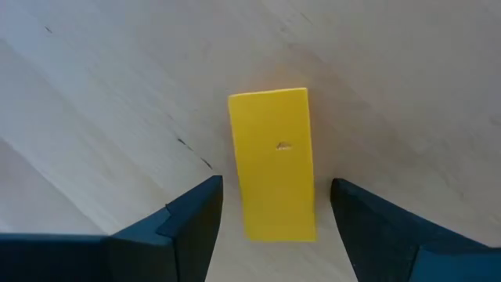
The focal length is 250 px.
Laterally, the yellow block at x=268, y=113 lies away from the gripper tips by 0.4 centimeters to the left.
